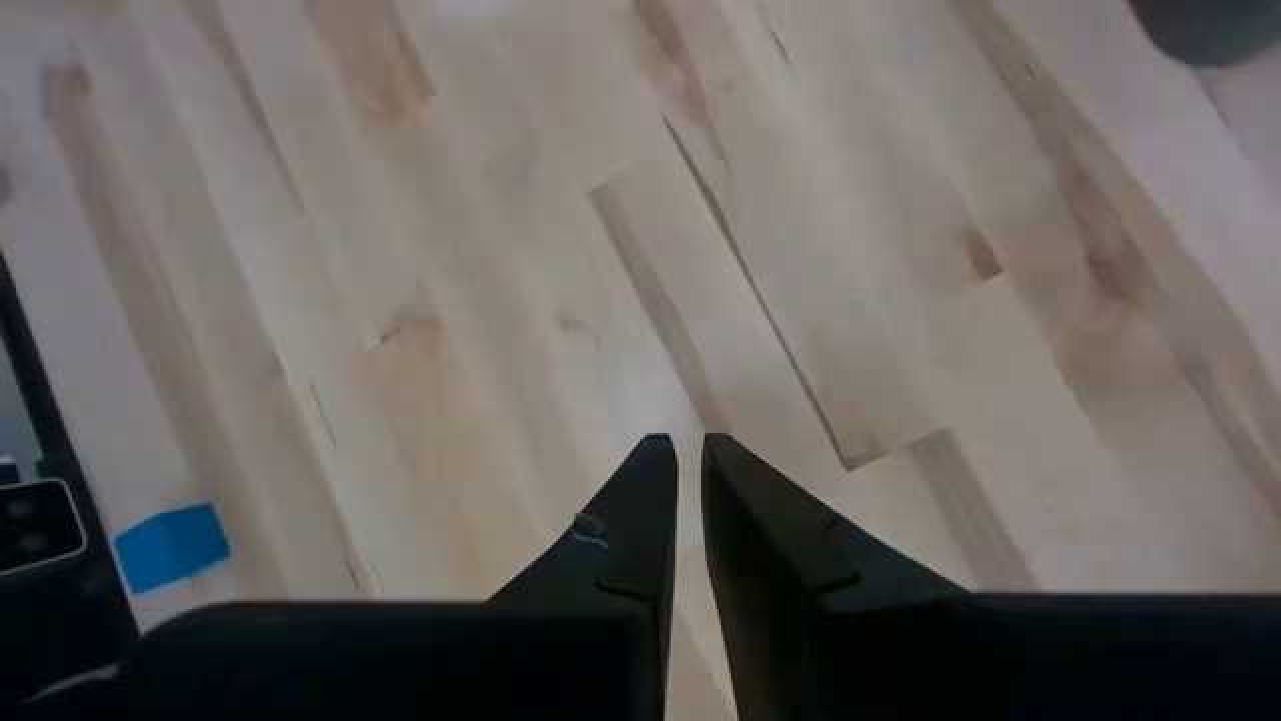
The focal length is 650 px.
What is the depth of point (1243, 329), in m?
0.229
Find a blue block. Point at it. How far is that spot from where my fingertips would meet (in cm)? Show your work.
Where the fingertips would meet: at (701, 469), depth ≈ 10.9 cm
Blue block: at (171, 547), depth ≈ 30.2 cm
Forward = object depth - fingertip depth = 30.2 - 10.9 = 19.3 cm
Right of the fingertips ≈ -23.0 cm
Down from the fingertips ≈ 7.0 cm
Straight-line distance = sqrt(forward^2 + right^2 + down^2) = sqrt(19.3^2 + (-23.0)^2 + 7.0^2) = 30.8 cm
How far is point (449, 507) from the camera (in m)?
0.300
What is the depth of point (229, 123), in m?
0.334
